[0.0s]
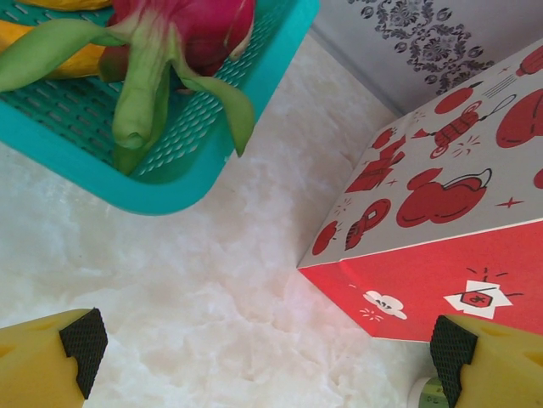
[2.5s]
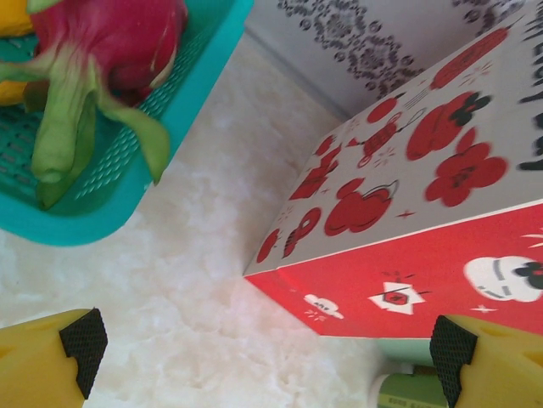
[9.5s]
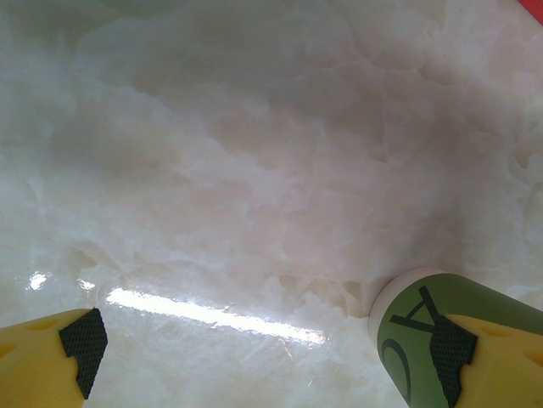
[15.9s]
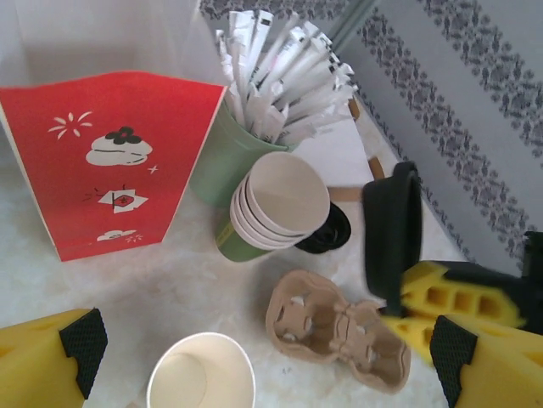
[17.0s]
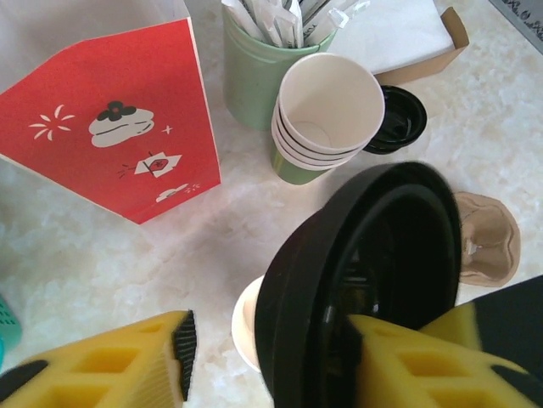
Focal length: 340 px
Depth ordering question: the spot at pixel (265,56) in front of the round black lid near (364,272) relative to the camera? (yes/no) no
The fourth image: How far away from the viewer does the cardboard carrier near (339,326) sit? approx. 41.7 cm
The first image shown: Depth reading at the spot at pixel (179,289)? approx. 24.4 cm
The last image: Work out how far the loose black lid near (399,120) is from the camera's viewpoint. approx. 41.7 cm
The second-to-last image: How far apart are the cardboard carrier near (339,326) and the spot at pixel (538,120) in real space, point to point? approx. 48.7 cm
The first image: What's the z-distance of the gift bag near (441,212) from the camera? approx. 19.9 cm
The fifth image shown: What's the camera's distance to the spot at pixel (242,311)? approx. 28.3 cm
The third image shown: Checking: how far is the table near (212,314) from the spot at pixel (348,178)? approx. 9.5 cm
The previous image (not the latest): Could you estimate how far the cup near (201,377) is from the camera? approx. 36.4 cm
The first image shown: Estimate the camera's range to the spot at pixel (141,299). approx. 22.9 cm
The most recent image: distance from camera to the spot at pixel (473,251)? approx. 42.0 cm
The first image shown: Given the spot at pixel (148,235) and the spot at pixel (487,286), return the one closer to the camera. the spot at pixel (487,286)
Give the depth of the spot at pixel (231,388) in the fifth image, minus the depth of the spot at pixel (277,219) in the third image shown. 20.2 cm
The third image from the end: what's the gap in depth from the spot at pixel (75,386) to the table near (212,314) approx. 8.3 cm
